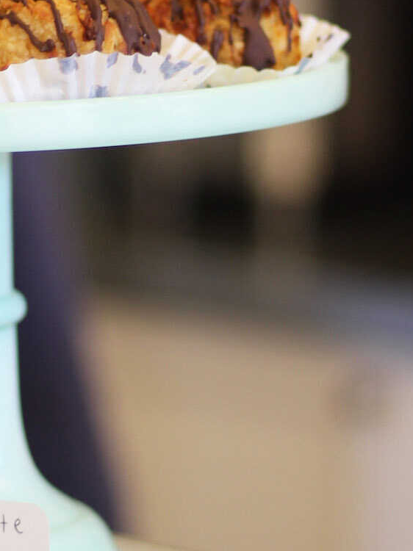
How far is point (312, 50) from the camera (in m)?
1.333
